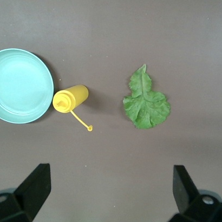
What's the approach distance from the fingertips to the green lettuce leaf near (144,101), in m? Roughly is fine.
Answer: 0.40 m
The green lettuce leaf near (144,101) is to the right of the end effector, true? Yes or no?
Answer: Yes
